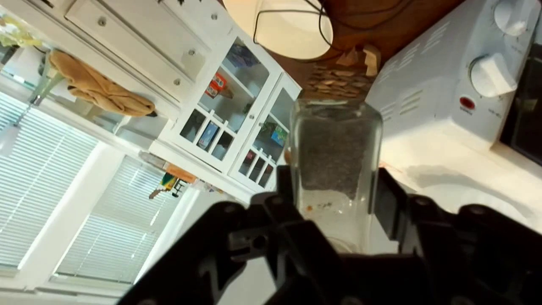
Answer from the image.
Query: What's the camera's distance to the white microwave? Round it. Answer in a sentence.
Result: In camera coordinates, the white microwave has a depth of 29 cm.
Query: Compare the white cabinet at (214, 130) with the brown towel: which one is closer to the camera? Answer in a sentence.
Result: In this photo, of the white cabinet at (214, 130) and the brown towel, the one closer to the camera is the brown towel.
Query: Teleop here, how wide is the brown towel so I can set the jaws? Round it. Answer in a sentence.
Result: To fit around the brown towel, the fingers should spread 15 cm.
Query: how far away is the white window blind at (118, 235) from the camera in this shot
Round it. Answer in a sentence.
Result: The distance from the camera to the white window blind at (118, 235) comes out to 216 cm.
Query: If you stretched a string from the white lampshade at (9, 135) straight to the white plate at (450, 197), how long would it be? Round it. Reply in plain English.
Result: Straight-line distance, the white lampshade at (9, 135) to the white plate at (450, 197): 198 cm.
